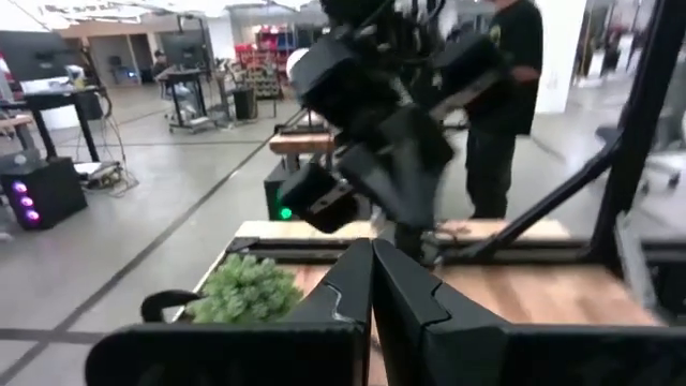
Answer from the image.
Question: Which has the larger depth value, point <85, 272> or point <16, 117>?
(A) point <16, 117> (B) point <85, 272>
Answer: A

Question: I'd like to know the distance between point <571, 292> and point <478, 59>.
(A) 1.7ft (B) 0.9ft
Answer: A

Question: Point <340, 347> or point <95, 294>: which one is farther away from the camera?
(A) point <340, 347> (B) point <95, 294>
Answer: B

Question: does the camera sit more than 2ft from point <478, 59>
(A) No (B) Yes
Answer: A

